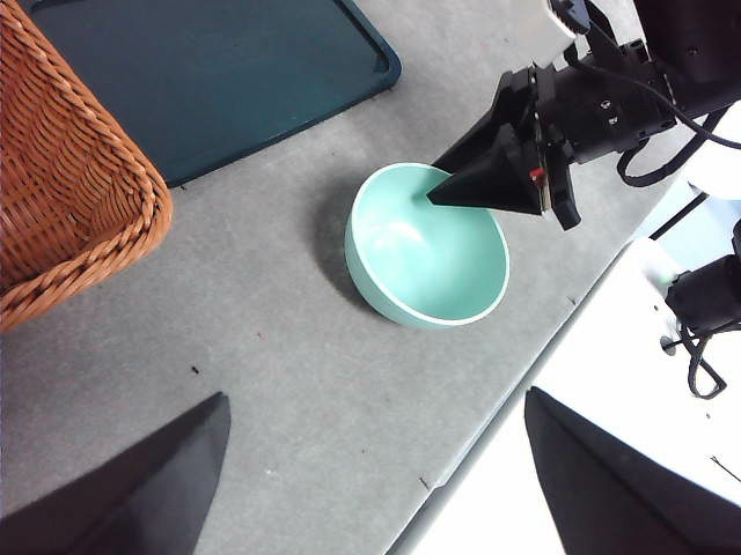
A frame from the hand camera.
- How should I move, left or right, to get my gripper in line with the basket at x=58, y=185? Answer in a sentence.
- To reach the basket at x=58, y=185, the hand has to go left.
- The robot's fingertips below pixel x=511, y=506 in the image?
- No.
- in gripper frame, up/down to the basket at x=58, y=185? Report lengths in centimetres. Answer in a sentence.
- From the hand camera's perspective, the basket at x=58, y=185 is offset from the gripper centerline by 1.6 centimetres up.
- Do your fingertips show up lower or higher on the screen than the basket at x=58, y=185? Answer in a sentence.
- In the frame, the fingertips appear lower than the basket at x=58, y=185.
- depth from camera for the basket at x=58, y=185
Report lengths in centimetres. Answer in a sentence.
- The distance between the lens and the basket at x=58, y=185 is 29.6 centimetres.
